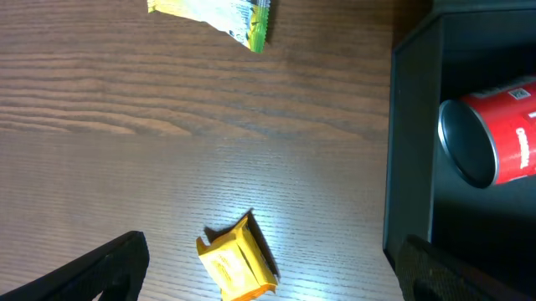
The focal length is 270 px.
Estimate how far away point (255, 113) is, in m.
0.254
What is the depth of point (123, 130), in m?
0.276
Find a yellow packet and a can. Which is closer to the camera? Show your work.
Yellow packet: pixel (231, 258), depth ≈ 24.4 cm
Can: pixel (487, 129), depth ≈ 16.5 cm
Compare the depths: 16.5 < 24.4
Closer: can
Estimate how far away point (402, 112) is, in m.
0.214
